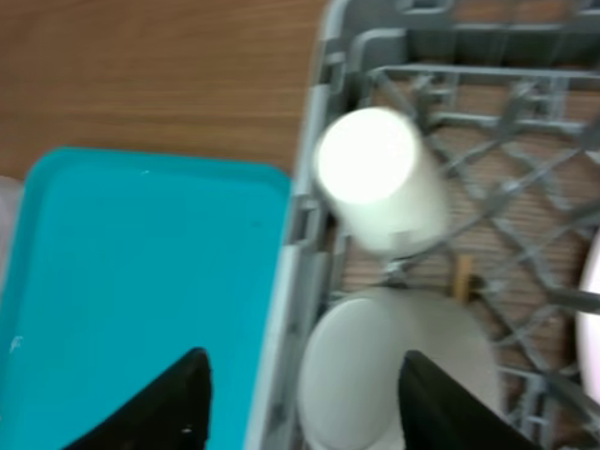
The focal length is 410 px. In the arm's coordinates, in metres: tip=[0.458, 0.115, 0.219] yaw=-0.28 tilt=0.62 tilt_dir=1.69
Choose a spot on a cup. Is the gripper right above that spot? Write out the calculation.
Cup: pixel (377, 172)
Where the gripper would land: (370, 318)
Gap right in the picture ≈ 0.006 m
Gap up in the picture ≈ 0.077 m
Picture right, in the arm's axes = (cos(yaw), sin(yaw)) = (cos(-0.28), sin(-0.28)) = (0.961, -0.276)
Picture up, in the arm's axes = (-sin(yaw), cos(yaw)) = (0.276, 0.961)
Move = gap right × picture right + gap up × picture up = 0.006 × (0.961, -0.276) + 0.077 × (0.276, 0.961) = (0.027, 0.072) m
Goal = tip + move = (0.458, 0.115) + (0.027, 0.072) = (0.485, 0.187) m
Length of the move = √(0.027² + 0.072²) = 0.077 m
Lined up (within 0.02 m)? 0.077 ≥ 0.02, so no
